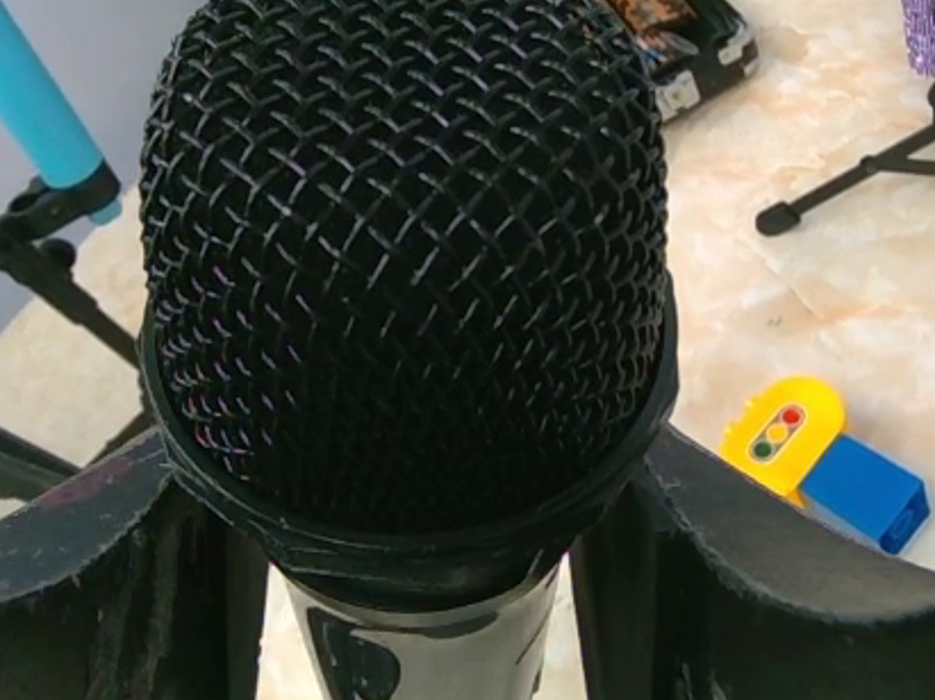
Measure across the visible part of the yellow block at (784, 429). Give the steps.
Physical size ≈ 3.7 cm
Edge pixels: (746, 408), (824, 451)
Size in the image = √((824 − 746)² + (451 − 408)²) = 89 px
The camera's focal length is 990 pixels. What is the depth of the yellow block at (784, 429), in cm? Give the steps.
Distance from the camera = focal length × physical size / size in the image = 990 × 3.7 / 89 = 41.2 cm
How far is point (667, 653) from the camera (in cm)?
8.3
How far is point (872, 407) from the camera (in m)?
0.449
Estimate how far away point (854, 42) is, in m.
0.589
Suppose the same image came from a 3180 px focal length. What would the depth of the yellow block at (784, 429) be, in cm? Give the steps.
Distance from the camera = focal length × physical size / size in the image = 3180 × 3.7 / 89 = 132.2 cm
